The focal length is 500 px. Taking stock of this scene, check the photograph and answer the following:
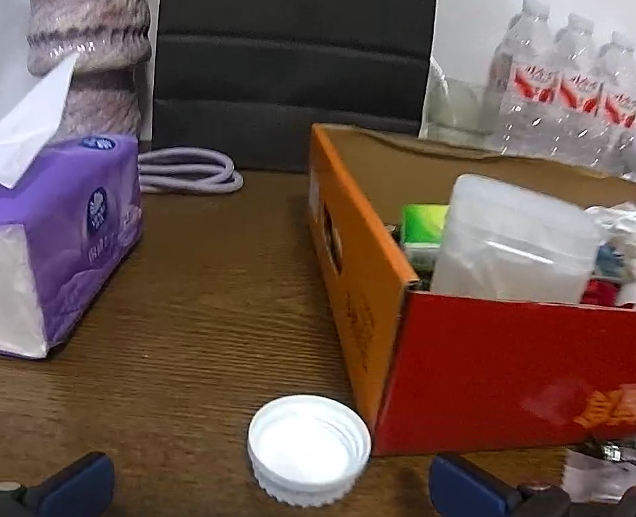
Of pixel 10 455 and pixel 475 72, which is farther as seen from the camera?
pixel 475 72

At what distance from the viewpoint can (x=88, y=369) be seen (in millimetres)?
197

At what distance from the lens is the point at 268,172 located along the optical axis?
1.532ft

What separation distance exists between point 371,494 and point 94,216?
183 mm

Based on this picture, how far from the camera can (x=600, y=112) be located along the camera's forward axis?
52.2 centimetres

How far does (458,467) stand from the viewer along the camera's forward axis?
0.393ft

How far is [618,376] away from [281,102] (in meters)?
0.379

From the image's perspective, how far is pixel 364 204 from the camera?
0.196 metres

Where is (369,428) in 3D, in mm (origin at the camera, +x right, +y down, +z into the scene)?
(19, 61, 174)

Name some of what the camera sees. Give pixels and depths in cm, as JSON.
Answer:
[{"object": "vase", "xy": [89, 21], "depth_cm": 40.7}, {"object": "box", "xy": [541, 368], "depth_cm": 16.1}, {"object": "white bottle cap", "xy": [309, 451], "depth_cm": 15.4}, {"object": "purple tissue pack", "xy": [22, 247], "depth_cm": 17.0}]

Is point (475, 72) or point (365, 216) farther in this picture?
point (475, 72)

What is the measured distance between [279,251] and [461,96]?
35.9 cm

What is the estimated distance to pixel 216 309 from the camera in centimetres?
25.1

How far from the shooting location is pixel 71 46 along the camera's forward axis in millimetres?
413

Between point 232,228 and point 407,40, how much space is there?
253mm

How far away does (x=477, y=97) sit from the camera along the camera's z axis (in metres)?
0.556

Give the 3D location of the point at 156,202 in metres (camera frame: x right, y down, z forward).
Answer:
(-0.126, -0.046, 0.377)

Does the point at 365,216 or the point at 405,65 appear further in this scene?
the point at 405,65
